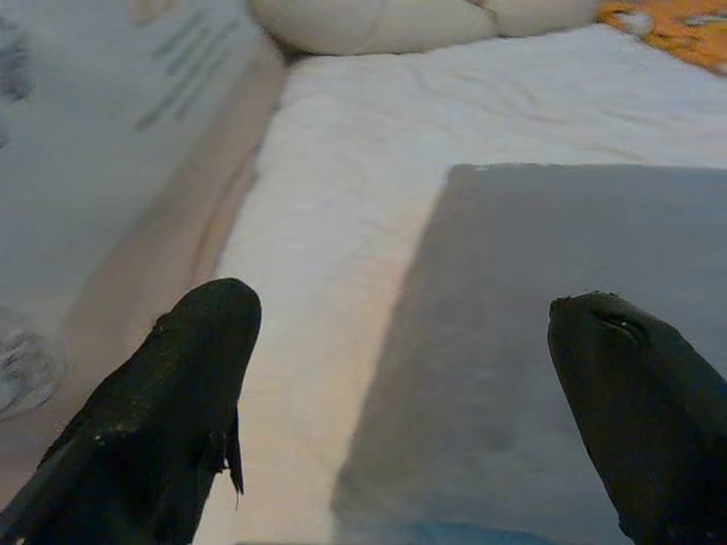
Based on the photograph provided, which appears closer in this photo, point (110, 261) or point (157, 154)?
point (110, 261)

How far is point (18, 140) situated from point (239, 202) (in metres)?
0.264

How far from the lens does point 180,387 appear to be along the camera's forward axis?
6.4cm

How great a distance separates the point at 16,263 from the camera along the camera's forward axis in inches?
10.45

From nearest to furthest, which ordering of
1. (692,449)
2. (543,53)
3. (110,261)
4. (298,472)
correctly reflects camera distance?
1. (692,449)
2. (298,472)
3. (110,261)
4. (543,53)

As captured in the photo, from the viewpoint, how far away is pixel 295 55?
96.4 cm

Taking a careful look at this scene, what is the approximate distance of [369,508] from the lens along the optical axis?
0.702 feet

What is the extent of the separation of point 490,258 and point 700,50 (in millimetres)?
845

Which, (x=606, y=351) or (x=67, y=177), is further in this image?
(x=67, y=177)

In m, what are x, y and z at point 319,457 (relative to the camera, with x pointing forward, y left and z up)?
(0.286, 0.029, -0.115)

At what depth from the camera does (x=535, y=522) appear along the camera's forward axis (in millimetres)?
176

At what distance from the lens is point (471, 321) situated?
22.8 centimetres

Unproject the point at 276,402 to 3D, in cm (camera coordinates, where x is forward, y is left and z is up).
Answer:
(31.9, 6.3, -9.1)

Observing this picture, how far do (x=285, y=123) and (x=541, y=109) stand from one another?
389 millimetres

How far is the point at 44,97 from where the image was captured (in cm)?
30.8

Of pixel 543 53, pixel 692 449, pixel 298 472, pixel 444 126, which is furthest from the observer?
pixel 543 53

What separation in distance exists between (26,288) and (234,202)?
0.284 metres

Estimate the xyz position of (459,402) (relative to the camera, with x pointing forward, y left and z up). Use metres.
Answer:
(0.205, -0.041, -0.058)

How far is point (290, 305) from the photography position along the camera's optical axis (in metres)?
0.394

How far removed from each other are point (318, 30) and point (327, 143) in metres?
0.445

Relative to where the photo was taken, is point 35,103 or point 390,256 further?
point 390,256

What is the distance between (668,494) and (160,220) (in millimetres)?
442

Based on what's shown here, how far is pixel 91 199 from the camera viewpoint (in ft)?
1.109
